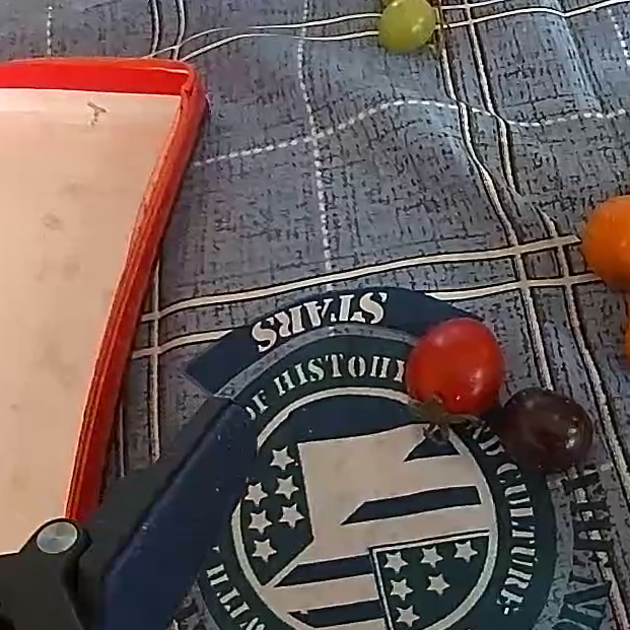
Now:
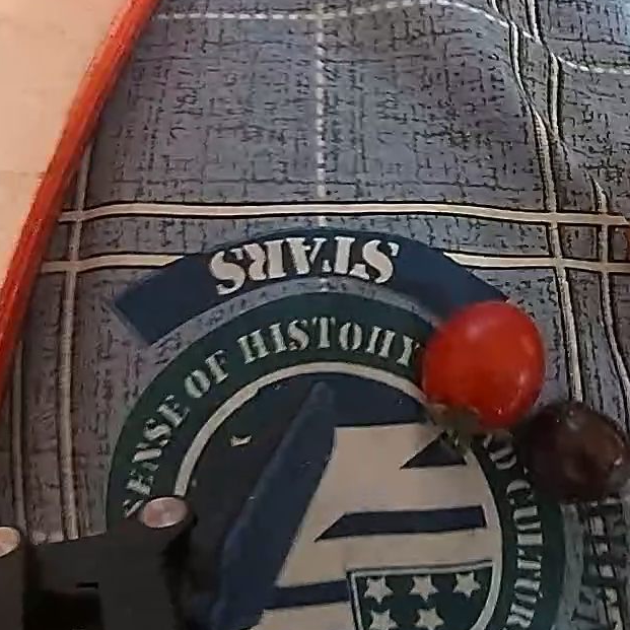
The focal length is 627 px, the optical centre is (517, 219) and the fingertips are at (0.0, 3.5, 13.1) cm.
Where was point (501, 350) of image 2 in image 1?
[461, 354]
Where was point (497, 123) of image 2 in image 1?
[455, 186]
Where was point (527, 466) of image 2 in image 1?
[507, 448]
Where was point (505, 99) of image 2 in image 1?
[456, 165]
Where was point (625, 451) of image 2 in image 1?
[584, 423]
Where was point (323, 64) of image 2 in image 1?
[320, 173]
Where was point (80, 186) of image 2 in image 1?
[154, 294]
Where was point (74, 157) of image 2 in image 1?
[141, 272]
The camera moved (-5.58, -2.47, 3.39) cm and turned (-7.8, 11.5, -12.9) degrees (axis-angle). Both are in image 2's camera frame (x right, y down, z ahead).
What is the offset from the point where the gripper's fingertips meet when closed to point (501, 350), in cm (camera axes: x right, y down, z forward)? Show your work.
In image 1: (461, 354)
Lens distortion: small
With the camera's turn undone = (461, 354) rotated by (7.8, -11.5, 12.9) degrees = (313, 240)
Disparity in x = 313 - 501 = -188 px
Pixels from centre = 313 - 517 = -204 px
Depth = (focal length * move right - pixels from centre * move ahead) / disparity = (627 * (-5.58) - (-204) * 3.39) / (-188) = (-3498.66 - (-691.56)) / (-188) = -2807.1 / (-188) = 14.9 cm
Right of the camera = (x - centre x) * depth / focal length = (501 - 517) * 14.9 / 627 = -0.4 cm
Down from the camera = (y - centre y) * depth / focal length = (350 - 219) * 14.9 / 627 = 3.1 cm
Offset = (right, down, depth) - fingertips = (-0.4, 3.1, 14.9) - (0.0, 3.5, 13.1) = (-0.4, -0.4, 1.8) cm
Would closing now pinch that exact spot? no
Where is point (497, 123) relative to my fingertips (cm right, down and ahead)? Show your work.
In image 1: (455, 186)
Lens distortion: small
With the camera's turn undone = (455, 186) rotated by (7.8, -11.5, 12.9) degrees = (342, 68)
Disparity in x = 342 - 497 = -155 px
Pixels from centre = 342 - 517 = -175 px
Depth = (focal length * move right - pixels from centre * move ahead) / disparity = (627 * (-5.58) - (-175) * 3.39) / (-155) = (-3498.66 - (-593.25)) / (-155) = -2905.41 / (-155) = 18.7 cm
Right of the camera = (x - centre x) * depth / focal length = (497 - 517) * 18.7 / 627 = -0.6 cm
Down from the camera = (y - centre y) * depth / focal length = (123 - 219) * 18.7 / 627 = -2.9 cm
Offset = (right, down, depth) - fingertips = (-0.6, -2.9, 18.7) - (0.0, 3.5, 13.1) = (-0.6, -6.4, 5.6) cm
Would closing now pinch that exact spot? no
